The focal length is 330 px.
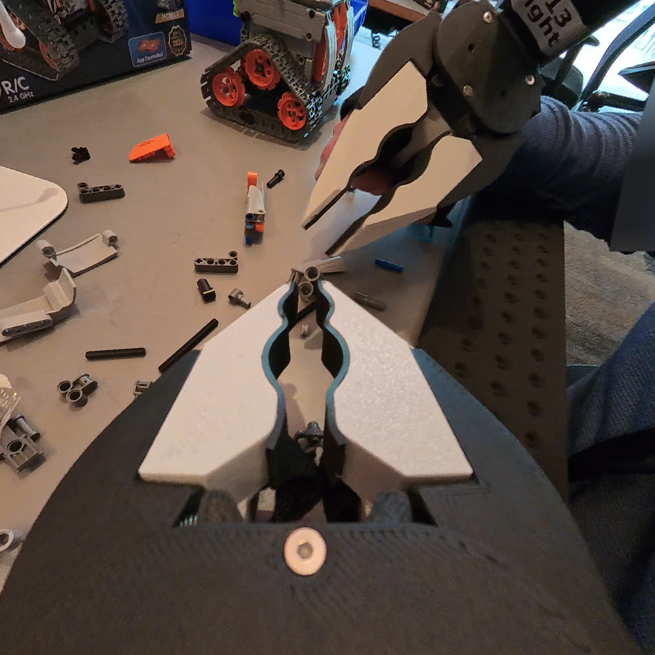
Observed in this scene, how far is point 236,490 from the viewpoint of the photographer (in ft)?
0.22

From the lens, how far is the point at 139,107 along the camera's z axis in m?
0.34

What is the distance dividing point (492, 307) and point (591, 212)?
18.5 cm

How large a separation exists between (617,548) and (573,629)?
0.18 m

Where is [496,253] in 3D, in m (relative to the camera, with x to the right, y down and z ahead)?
(0.142, -0.062, 0.290)

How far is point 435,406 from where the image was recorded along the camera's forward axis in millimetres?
79

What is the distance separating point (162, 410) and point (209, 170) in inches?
11.69

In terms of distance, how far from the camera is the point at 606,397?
0.22 m

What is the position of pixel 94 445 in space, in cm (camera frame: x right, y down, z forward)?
(-4.8, 2.4, 6.6)

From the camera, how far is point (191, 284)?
0.23 metres

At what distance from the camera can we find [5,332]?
17.1cm

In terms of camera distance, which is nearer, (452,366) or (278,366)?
(278,366)

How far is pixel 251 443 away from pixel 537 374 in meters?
0.22

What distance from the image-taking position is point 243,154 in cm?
33.3

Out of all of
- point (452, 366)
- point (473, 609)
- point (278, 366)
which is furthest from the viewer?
point (452, 366)

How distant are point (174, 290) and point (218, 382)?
6.61 inches

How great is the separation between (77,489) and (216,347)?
4.5cm

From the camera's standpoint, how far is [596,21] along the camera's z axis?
15.7 centimetres

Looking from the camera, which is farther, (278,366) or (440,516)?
(278,366)

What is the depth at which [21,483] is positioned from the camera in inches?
5.83

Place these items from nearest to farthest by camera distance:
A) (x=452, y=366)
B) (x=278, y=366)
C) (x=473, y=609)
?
(x=473, y=609)
(x=278, y=366)
(x=452, y=366)

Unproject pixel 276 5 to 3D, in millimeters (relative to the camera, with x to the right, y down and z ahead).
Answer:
(-49, -298, 300)
